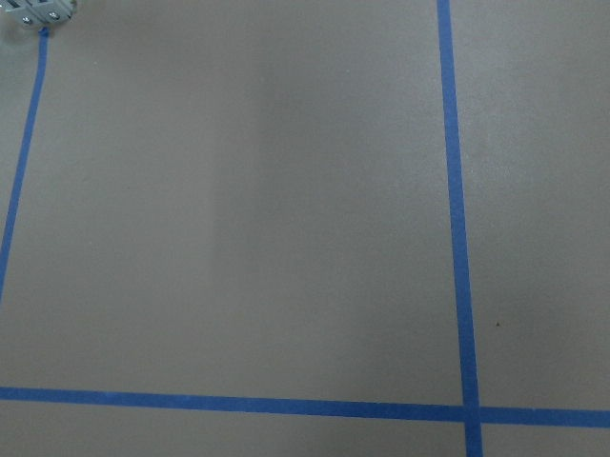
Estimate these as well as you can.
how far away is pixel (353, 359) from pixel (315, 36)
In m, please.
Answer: 0.276m
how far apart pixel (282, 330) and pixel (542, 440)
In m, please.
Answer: 0.182m
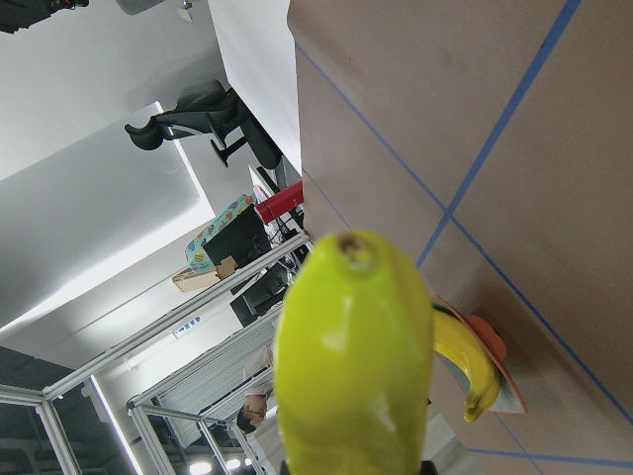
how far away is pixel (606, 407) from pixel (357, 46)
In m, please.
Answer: 0.569m
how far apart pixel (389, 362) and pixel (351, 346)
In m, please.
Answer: 0.008m
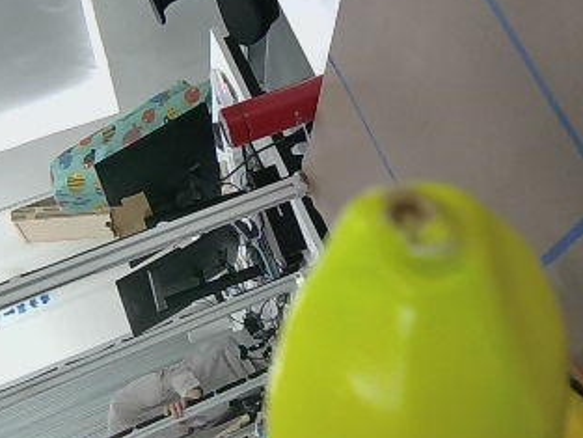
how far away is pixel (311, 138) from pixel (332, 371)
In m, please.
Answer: 1.274m
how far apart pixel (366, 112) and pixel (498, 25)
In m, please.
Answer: 0.392m
